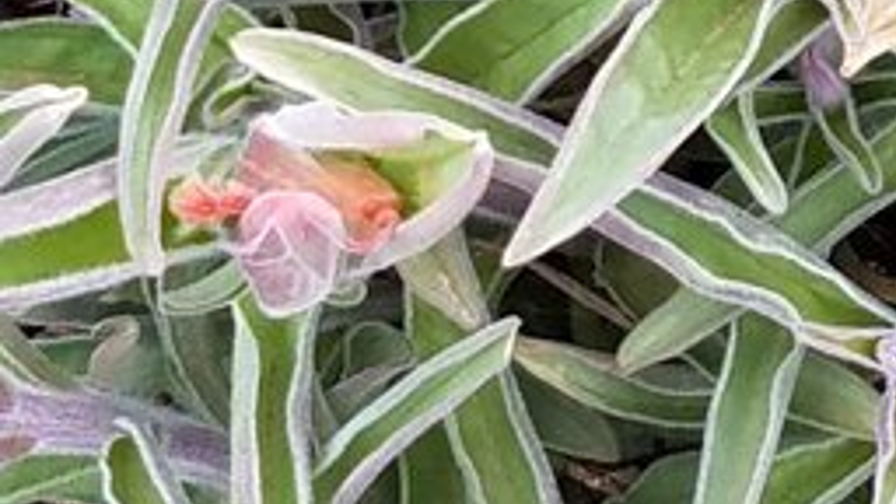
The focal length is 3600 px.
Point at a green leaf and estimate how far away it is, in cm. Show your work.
Location: (652, 218)
Edge pixels: (232, 43), (883, 309)
Apparent size = √((883 − 232)² + (309 − 43)²) = 703 px
Actual size ≈ 6.5 cm
Distance = focal length × actual size / apparent size = 3600 × 6.5 / 703 = 33.3 cm
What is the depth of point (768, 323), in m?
0.340
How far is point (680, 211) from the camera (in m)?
0.333
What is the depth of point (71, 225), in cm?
32.1
